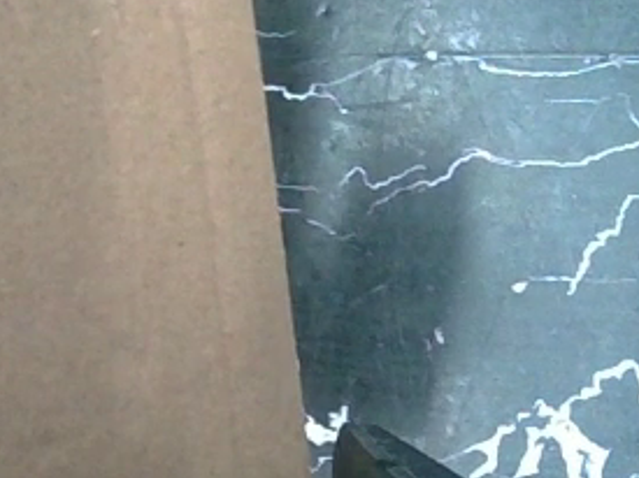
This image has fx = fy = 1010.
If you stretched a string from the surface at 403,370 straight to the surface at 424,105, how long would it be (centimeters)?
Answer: 5.2 centimetres
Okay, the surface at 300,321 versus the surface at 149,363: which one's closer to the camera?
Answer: the surface at 149,363
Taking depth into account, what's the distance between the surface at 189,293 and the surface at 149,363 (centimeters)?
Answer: 0.8 centimetres
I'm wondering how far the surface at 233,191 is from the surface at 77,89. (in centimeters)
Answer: 2.0 centimetres
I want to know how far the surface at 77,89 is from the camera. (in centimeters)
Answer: 9.3 centimetres
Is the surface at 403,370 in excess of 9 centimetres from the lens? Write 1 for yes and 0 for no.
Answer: 1
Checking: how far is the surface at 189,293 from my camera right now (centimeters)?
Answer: 10.1 centimetres
